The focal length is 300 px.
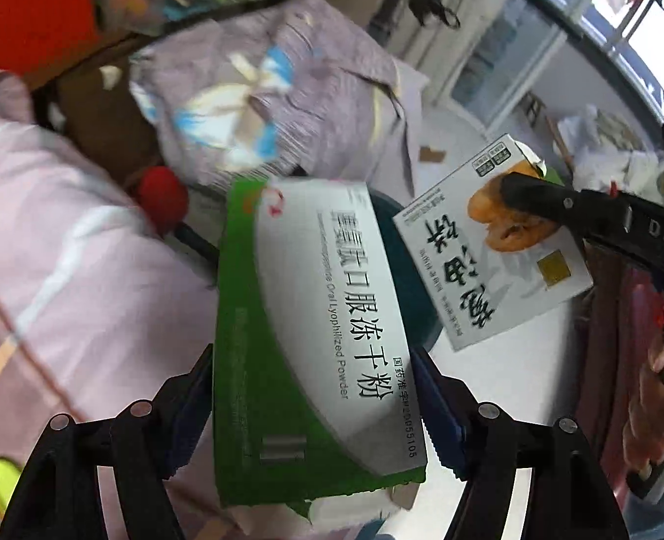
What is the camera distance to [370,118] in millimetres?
388

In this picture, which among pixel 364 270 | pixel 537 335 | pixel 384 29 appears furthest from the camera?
pixel 537 335

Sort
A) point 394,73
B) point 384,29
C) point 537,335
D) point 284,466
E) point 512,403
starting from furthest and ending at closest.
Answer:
point 537,335, point 512,403, point 384,29, point 394,73, point 284,466

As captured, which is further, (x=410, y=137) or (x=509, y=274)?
(x=410, y=137)

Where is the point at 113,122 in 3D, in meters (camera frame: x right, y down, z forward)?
(-0.413, -0.286, 0.416)

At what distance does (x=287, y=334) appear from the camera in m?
0.10

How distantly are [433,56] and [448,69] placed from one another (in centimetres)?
9.2

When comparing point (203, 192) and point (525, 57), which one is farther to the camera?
point (525, 57)

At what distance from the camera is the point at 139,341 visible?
0.15m

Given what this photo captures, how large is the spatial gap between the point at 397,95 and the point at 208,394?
467mm

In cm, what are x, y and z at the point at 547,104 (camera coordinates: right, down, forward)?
(178.2, -133.5, 172.0)

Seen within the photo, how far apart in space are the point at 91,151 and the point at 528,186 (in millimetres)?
646

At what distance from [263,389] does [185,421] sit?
1.07 inches

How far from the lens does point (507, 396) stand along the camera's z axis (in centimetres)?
79.9

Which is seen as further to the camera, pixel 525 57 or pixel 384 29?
pixel 525 57

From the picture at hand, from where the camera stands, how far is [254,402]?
0.09 metres

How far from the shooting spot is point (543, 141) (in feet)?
5.73

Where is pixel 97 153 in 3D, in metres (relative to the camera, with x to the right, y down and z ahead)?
(-0.452, -0.231, 0.426)

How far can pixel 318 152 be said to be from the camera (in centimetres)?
33.4

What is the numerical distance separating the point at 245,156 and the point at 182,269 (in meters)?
0.15

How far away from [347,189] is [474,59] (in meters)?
1.61

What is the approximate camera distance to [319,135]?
1.077 ft

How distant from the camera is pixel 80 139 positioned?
36.4 cm
